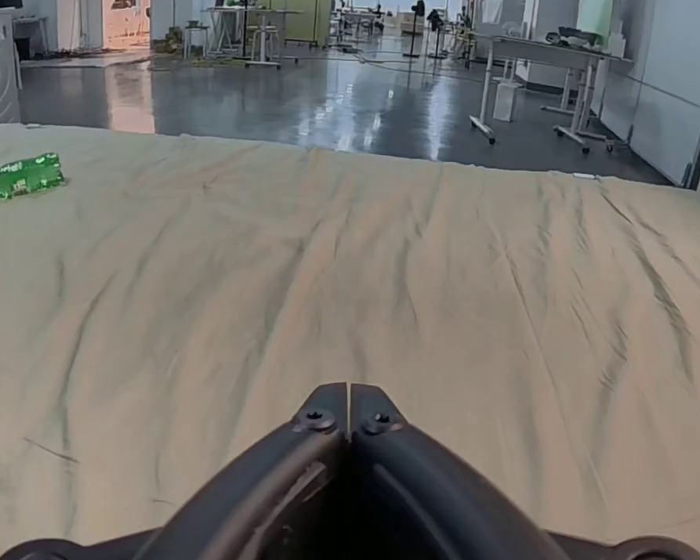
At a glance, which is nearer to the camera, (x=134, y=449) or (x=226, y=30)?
(x=134, y=449)

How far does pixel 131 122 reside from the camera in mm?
2922

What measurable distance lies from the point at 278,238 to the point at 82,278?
25.1cm

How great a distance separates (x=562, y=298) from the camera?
1.616 ft

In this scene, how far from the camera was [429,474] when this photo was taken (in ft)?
0.26

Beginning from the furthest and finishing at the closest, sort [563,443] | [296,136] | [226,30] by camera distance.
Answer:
[226,30] > [296,136] > [563,443]

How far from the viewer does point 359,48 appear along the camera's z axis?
5966 millimetres

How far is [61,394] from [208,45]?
6398 millimetres

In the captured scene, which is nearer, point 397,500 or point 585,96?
point 397,500

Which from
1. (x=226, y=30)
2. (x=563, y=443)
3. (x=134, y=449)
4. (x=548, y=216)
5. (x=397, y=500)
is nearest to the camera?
(x=397, y=500)

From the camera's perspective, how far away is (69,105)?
3.28 m

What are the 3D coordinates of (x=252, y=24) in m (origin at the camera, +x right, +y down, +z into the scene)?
(-1.381, -3.503, 5.376)

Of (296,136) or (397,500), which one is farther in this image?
(296,136)

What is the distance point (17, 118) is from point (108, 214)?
2.46m

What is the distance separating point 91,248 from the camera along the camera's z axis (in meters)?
0.51

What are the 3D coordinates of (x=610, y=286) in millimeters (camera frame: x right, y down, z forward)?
(334, 19, 514)

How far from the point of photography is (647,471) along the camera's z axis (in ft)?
0.96

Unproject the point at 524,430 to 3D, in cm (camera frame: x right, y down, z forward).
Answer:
(14.0, 12.7, 33.8)

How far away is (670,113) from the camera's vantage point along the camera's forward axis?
2264 millimetres

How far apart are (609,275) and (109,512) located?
1.976ft

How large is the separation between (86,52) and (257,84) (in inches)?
149.79

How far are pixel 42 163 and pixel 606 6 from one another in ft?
12.84

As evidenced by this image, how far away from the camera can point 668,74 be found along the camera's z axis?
225.9 centimetres
